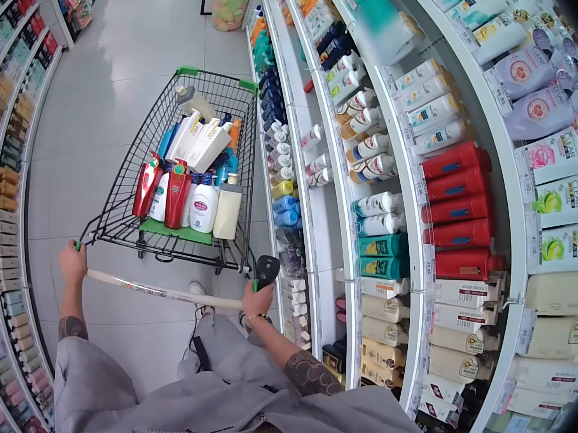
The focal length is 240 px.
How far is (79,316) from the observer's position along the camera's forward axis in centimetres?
29.7

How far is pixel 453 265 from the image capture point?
47.9 cm

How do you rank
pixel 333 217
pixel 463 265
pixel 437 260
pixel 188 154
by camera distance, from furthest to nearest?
1. pixel 333 217
2. pixel 188 154
3. pixel 437 260
4. pixel 463 265

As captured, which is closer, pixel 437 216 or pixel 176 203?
pixel 437 216

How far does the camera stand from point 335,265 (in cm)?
117.8

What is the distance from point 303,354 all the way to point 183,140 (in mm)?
844

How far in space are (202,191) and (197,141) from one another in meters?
0.23

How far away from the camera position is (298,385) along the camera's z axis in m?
0.39

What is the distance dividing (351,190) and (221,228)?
489mm

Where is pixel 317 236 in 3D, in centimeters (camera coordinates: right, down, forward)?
(13.6, 9.3, 114.9)

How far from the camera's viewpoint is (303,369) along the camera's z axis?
0.40m

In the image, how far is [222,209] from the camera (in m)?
0.84

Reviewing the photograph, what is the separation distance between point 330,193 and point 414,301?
0.76 m

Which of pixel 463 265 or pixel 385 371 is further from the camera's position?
pixel 385 371

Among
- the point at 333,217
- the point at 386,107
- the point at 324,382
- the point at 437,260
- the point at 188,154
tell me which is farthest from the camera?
the point at 333,217

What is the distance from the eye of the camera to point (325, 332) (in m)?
1.10

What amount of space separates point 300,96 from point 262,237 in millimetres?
890

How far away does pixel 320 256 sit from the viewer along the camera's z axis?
113.8 centimetres

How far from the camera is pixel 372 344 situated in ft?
2.47

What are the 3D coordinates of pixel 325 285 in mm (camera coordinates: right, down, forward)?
(182, 335, 1133)

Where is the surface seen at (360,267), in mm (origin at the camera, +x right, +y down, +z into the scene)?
(259, 181, 827)

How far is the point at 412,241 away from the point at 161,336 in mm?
1652
